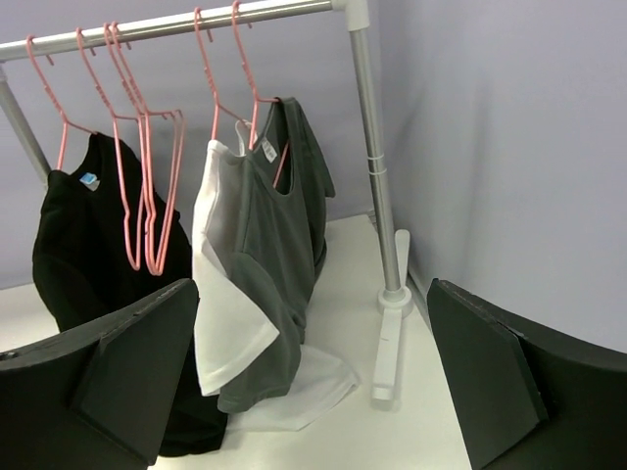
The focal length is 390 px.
Q1. Advance the TCP 10 cm along its approach direction: would it remain short of the dark grey garment at (279, 254)? (Y/N)
A1. Y

Q2. How far are the gripper fingertips from the white garment at (233, 330)? Roughly is fine.
A2. about 23 cm

Q3. teleop check: sideways distance from claw to the dark grey garment at (279, 254)? Roughly is fine.
A3. left by 4 cm

